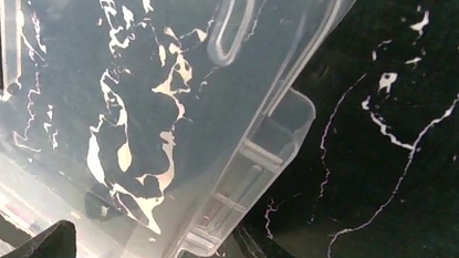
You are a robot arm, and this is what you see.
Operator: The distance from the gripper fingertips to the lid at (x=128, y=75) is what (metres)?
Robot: ~0.051 metres
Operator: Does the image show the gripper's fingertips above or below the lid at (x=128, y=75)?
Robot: below
